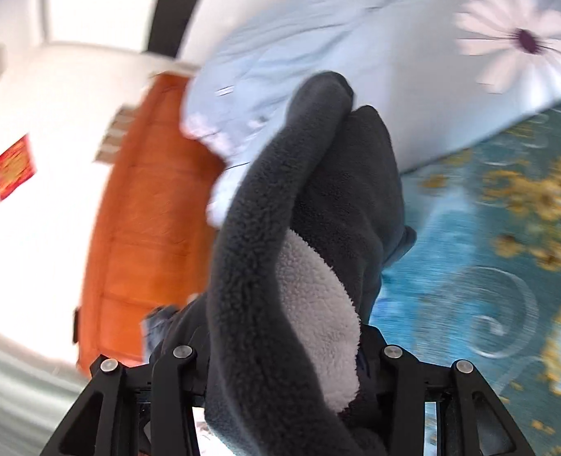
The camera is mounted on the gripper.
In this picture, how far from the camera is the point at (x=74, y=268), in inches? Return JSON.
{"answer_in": 36.9}
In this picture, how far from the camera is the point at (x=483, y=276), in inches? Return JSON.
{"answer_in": 7.7}
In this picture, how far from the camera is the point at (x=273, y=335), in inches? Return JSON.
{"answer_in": 2.4}
